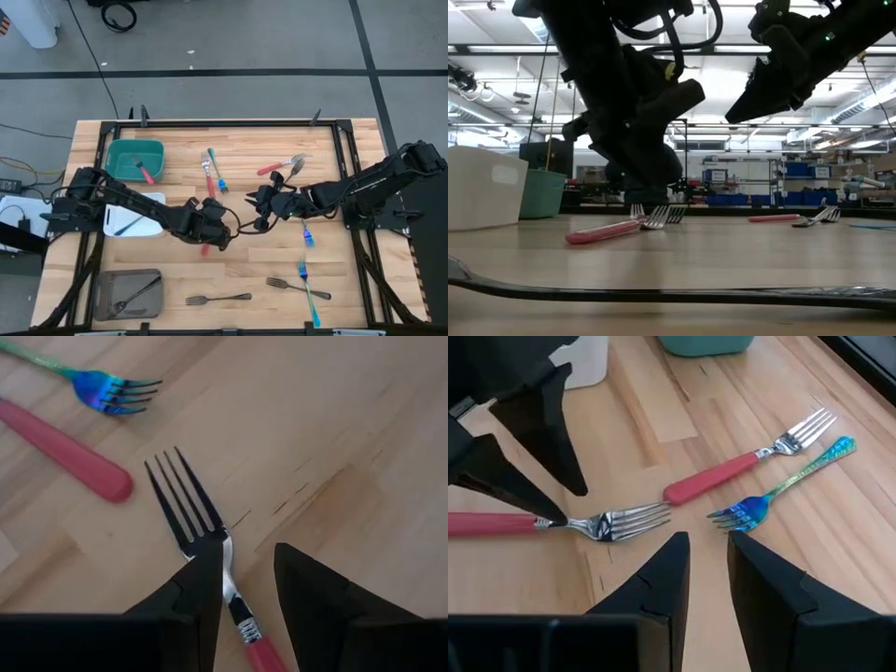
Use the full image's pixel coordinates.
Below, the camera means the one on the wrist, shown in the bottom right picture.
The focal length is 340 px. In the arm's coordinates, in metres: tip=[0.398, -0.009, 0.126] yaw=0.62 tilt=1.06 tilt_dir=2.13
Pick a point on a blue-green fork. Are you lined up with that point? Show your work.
Blue-green fork: at (751, 511)
Spot straight below the gripper: (675, 654)
Offset right in the image ≈ 0.061 m
Offset up in the image ≈ 0.108 m
Image right, in the arm's axes = (cos(yaw), sin(yaw)) = (cos(0.62), sin(0.62)) = (0.814, 0.581)
Image up, in the arm's axes = (-sin(yaw), cos(yaw)) = (-0.581, 0.814)
Move = offset right × image right + offset up × image up = 0.061 × (0.814, 0.581) + 0.108 × (-0.581, 0.814) = (-0.013, 0.123) m
Target = tip + move = (0.398, -0.009) + (-0.013, 0.123) = (0.385, 0.114) m
Length of the move = √((-0.013)² + 0.123²) = 0.124 m
Lined up (within 0.02 m)? 0.124 ≥ 0.02, so no
